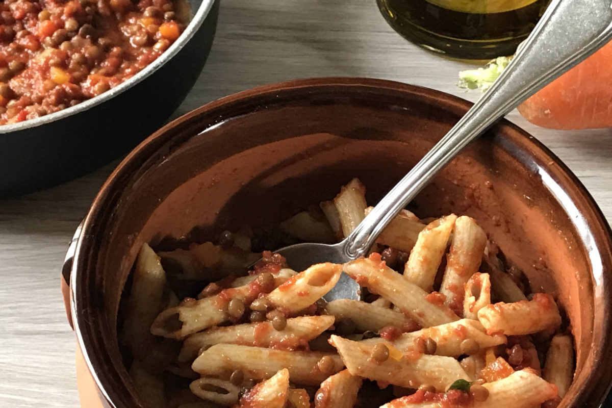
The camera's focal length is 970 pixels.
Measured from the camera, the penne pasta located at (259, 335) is 301 millimeters away.
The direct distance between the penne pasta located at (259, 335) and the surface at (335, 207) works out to 60 millimeters.
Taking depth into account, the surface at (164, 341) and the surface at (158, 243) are 33 millimeters apart.
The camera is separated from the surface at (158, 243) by 320 millimeters.
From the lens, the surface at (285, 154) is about 328 millimeters away.
